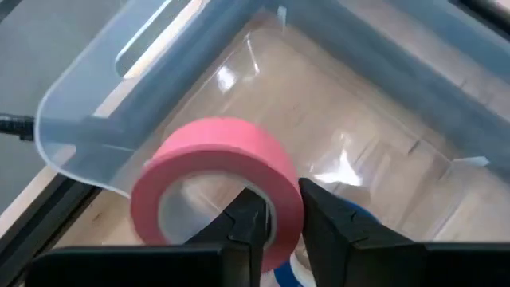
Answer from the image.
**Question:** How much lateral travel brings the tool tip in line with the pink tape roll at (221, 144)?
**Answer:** My estimate is 0.9 in to the left.

